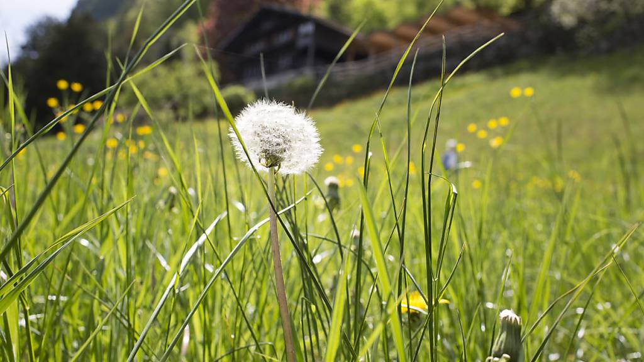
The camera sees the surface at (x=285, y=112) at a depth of 34.3 centimetres.
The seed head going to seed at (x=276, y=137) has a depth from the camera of 34.2 centimetres.
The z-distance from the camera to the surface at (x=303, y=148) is 34.3 centimetres.
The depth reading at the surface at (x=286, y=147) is 34.2 centimetres.
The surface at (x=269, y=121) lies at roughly 34.3 centimetres from the camera.
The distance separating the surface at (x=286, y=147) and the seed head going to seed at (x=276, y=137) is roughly 0.7 centimetres.
